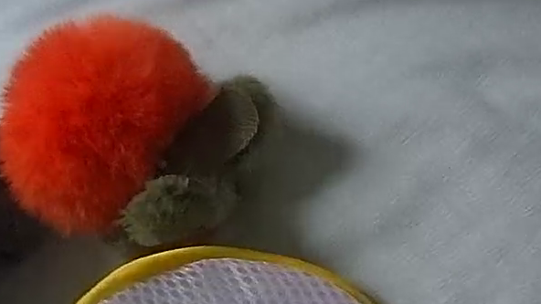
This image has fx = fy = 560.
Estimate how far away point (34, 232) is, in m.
0.200
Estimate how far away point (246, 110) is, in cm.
16.2
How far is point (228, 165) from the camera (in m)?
0.166
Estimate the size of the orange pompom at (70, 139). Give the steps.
Real span ≈ 6.9 cm
Opposite edges: (22, 206), (153, 26)
Apparent span = √((153 - 22)² + (206 - 26)²) = 223 px
